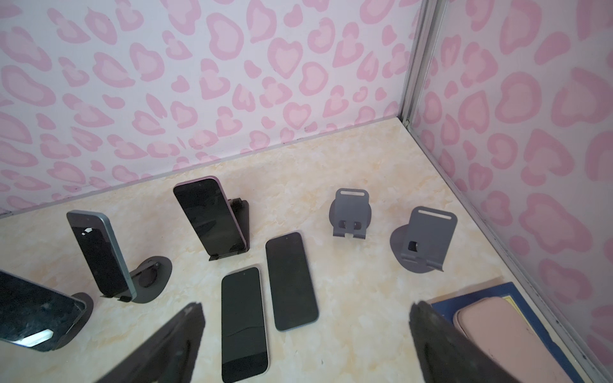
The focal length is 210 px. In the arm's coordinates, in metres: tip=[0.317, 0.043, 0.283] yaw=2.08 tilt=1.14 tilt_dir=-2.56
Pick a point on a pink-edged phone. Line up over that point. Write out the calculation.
Pink-edged phone: pixel (201, 197)
Going straight down, the gripper lands at: (333, 353)
Gap right in the image ≈ -0.184 m
Gap up in the image ≈ 0.185 m
Image right, in the arm's axes = (cos(yaw), sin(yaw)) = (cos(2.08), sin(2.08)) = (-0.487, 0.873)
Image up, in the arm's axes = (-sin(yaw), cos(yaw)) = (-0.873, -0.487)
Move = gap right * image right + gap up * image up = -0.184 * (-0.487, 0.873) + 0.185 * (-0.873, -0.487) = (-0.072, -0.251) m
New position = tip + move = (0.317, 0.043) + (-0.072, -0.251) = (0.245, -0.208) m
Length of the move = sqrt((-0.072)^2 + (-0.251)^2) = 0.261 m
Already lined up (within 0.02 m)? 0.261 >= 0.02, so no
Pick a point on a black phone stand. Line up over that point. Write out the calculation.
Black phone stand: pixel (239, 205)
Going straight down, the gripper lands at: (333, 353)
Gap right in the image ≈ -0.179 m
Gap up in the image ≈ 0.248 m
Image right, in the arm's axes = (cos(yaw), sin(yaw)) = (cos(2.08), sin(2.08)) = (-0.487, 0.873)
Image up, in the arm's axes = (-sin(yaw), cos(yaw)) = (-0.873, -0.487)
Move = gap right * image right + gap up * image up = -0.179 * (-0.487, 0.873) + 0.248 * (-0.873, -0.487) = (-0.129, -0.277) m
New position = tip + move = (0.317, 0.043) + (-0.129, -0.277) = (0.188, -0.234) m
Length of the move = sqrt((-0.129)^2 + (-0.277)^2) = 0.306 m
Already lined up (within 0.02 m)? 0.306 >= 0.02, so no
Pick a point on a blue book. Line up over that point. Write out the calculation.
Blue book: pixel (507, 291)
Going straight down, the gripper lands at: (333, 353)
Gap right in the image ≈ 0.255 m
Gap up in the image ≈ 0.063 m
Image right, in the arm's axes = (cos(yaw), sin(yaw)) = (cos(2.08), sin(2.08)) = (-0.487, 0.873)
Image up, in the arm's axes = (-sin(yaw), cos(yaw)) = (-0.873, -0.487)
Move = gap right * image right + gap up * image up = 0.255 * (-0.487, 0.873) + 0.063 * (-0.873, -0.487) = (-0.179, 0.192) m
New position = tip + move = (0.317, 0.043) + (-0.179, 0.192) = (0.138, 0.235) m
Length of the move = sqrt((-0.179)^2 + 0.192^2) = 0.262 m
Already lined up (within 0.02 m)? 0.262 >= 0.02, so no
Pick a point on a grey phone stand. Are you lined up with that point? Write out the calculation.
Grey phone stand: pixel (420, 241)
Going straight down, the gripper lands at: (333, 353)
Gap right in the image ≈ 0.144 m
Gap up in the image ≈ 0.124 m
Image right, in the arm's axes = (cos(yaw), sin(yaw)) = (cos(2.08), sin(2.08)) = (-0.487, 0.873)
Image up, in the arm's axes = (-sin(yaw), cos(yaw)) = (-0.873, -0.487)
Move = gap right * image right + gap up * image up = 0.144 * (-0.487, 0.873) + 0.124 * (-0.873, -0.487) = (-0.178, 0.065) m
New position = tip + move = (0.317, 0.043) + (-0.178, 0.065) = (0.139, 0.108) m
Length of the move = sqrt((-0.178)^2 + 0.065^2) = 0.189 m
Lined up (within 0.02 m)? 0.189 >= 0.02, so no
